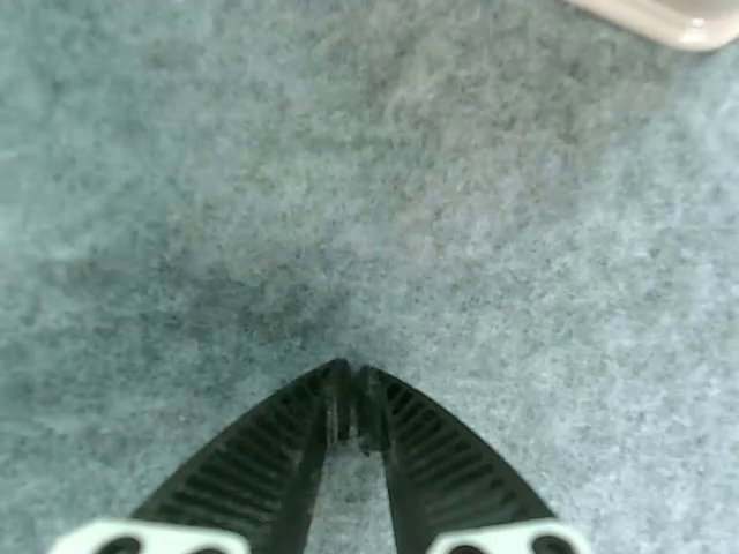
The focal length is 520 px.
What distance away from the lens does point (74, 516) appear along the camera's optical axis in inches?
5.83

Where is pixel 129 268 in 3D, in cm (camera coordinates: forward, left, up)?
(14.9, 6.6, 0.1)

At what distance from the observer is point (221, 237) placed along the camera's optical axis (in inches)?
5.87

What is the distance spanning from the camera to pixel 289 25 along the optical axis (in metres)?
0.149

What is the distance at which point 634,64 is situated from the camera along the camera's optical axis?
0.150 metres

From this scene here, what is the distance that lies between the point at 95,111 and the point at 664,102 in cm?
16.0

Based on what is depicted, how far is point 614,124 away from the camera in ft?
0.491

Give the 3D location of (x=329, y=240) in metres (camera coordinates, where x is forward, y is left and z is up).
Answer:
(0.149, 0.010, 0.009)

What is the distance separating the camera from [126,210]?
0.487ft

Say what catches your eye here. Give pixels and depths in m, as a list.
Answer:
- basket (671, 19): 0.145 m

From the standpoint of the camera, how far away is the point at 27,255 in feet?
0.485

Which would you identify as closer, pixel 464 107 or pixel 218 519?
pixel 218 519

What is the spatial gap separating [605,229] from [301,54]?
99 millimetres

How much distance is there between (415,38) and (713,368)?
0.126m

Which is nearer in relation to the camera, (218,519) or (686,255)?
(218,519)

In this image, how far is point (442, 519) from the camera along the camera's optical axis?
0.083m

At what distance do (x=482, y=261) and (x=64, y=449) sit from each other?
0.129 metres
